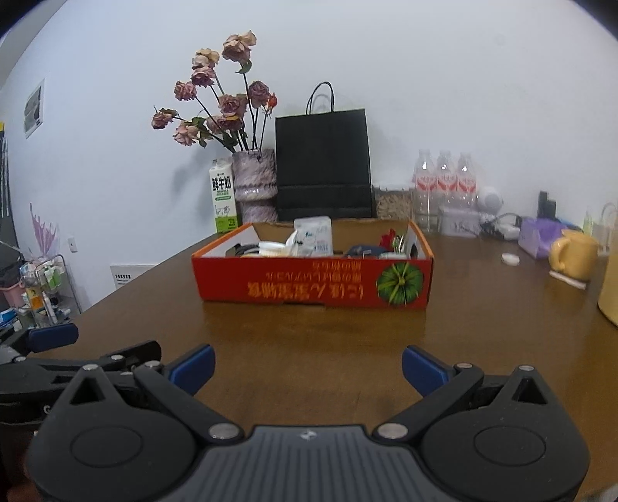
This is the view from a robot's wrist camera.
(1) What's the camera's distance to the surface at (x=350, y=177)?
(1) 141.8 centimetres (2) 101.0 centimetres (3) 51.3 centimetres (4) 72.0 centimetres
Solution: (4) 72.0 centimetres
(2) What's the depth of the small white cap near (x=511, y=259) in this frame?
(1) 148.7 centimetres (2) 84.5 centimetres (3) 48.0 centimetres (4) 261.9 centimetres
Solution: (3) 48.0 centimetres
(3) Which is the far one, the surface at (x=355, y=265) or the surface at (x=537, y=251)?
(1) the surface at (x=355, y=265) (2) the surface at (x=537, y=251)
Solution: (2) the surface at (x=537, y=251)
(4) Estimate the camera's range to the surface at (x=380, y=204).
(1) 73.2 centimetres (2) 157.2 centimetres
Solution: (1) 73.2 centimetres
